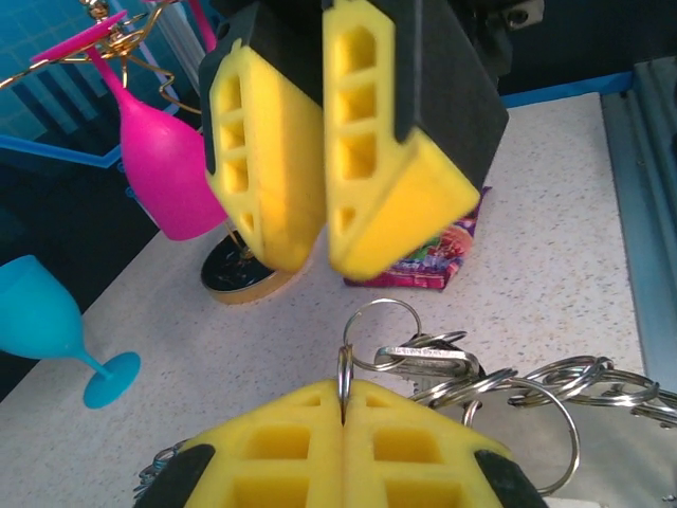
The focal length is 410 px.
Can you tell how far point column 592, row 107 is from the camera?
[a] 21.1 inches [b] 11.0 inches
a
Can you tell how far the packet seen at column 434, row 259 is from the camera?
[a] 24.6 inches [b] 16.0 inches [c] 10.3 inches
b
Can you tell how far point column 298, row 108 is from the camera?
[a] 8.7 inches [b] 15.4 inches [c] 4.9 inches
c
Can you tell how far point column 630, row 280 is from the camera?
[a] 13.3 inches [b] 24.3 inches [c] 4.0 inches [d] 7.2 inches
a
